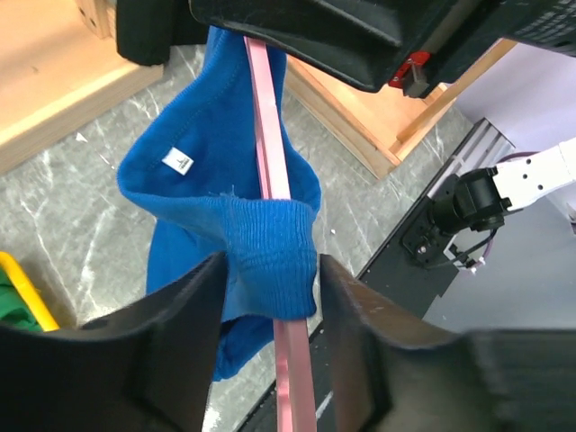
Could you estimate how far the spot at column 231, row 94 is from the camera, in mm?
About 177 mm.
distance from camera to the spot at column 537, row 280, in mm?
About 654 mm.
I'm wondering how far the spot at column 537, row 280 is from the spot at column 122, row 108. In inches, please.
About 31 in.
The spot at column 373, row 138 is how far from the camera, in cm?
About 57 cm.
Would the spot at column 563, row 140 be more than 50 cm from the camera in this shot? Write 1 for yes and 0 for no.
1
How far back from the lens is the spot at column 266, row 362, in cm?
About 46 cm.
